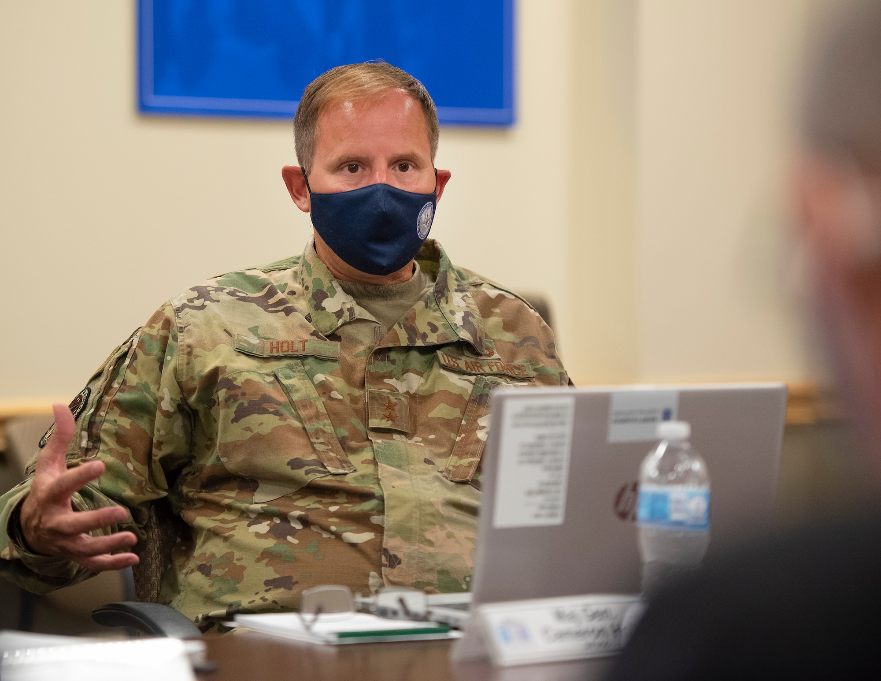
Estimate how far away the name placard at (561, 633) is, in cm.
531.7
